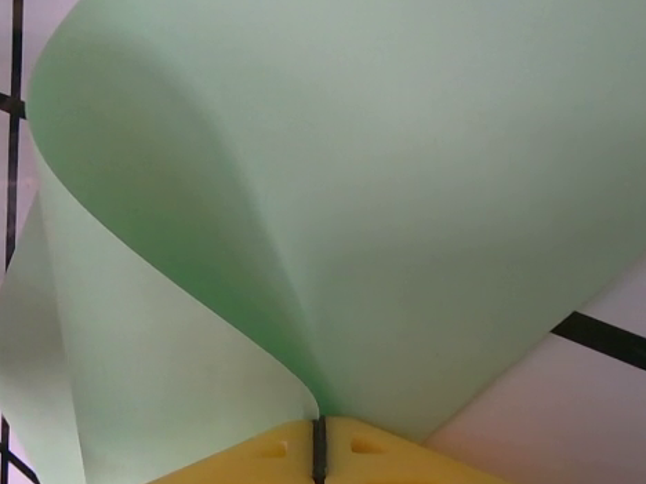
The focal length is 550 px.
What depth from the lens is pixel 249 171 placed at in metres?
0.092

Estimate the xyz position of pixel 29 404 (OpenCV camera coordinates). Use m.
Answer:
(-0.079, 0.044, 0.143)

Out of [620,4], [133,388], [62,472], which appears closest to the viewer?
[620,4]

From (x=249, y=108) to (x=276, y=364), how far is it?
0.045m

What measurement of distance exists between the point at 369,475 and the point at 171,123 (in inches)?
2.67

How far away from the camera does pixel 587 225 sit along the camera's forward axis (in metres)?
0.069

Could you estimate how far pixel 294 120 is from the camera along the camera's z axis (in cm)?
8.6

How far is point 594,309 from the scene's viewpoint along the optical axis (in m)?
0.070

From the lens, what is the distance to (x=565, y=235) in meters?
0.071

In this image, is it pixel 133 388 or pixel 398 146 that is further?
pixel 133 388

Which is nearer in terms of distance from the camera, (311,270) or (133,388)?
(311,270)

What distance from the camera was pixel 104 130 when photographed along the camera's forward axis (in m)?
0.108

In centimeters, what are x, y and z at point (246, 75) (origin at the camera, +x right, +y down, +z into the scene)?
(-1.3, -2.7, 8.9)

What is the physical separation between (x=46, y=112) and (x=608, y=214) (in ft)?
0.355

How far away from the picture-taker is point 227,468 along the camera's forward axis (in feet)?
0.237

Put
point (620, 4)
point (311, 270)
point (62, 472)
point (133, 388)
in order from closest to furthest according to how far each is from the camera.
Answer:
point (620, 4) < point (311, 270) < point (133, 388) < point (62, 472)

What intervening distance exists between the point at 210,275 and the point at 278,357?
2.0cm

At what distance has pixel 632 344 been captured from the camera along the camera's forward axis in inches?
2.71

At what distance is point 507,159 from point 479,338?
2.5cm

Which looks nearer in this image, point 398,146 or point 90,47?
point 398,146

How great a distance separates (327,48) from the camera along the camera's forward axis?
0.082m

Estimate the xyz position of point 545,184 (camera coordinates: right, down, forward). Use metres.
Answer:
(0.029, -0.007, 0.071)
